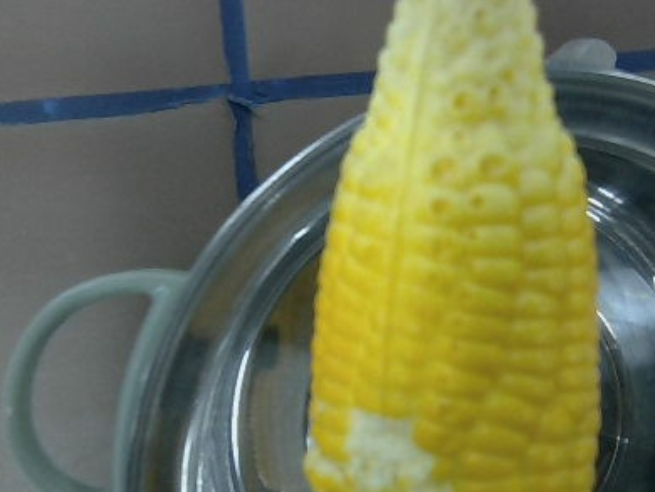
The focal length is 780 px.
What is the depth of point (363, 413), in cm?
11.2
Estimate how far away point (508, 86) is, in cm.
10.4
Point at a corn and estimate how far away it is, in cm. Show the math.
Pixel: (450, 462)
Endpoints: (318, 294), (593, 312)
Span in pixels = sqrt((593 - 318)**2 + (312 - 294)**2) = 276 px
Real span ~ 4.1 cm
Distance from the camera = focal length * real span / span in pixels = 780 * 4.1 / 276 = 11.6 cm
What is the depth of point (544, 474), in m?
0.108
